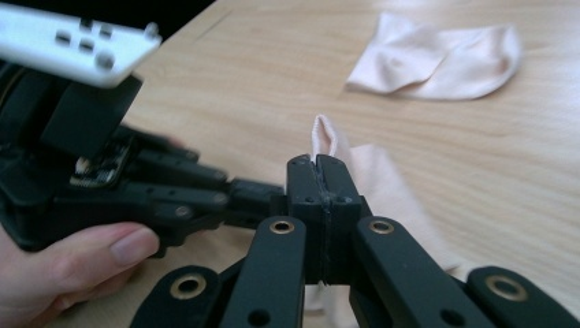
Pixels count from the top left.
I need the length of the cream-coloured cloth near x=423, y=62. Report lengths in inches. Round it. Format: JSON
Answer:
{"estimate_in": 4}
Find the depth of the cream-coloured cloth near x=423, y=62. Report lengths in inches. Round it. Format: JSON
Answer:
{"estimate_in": 9}
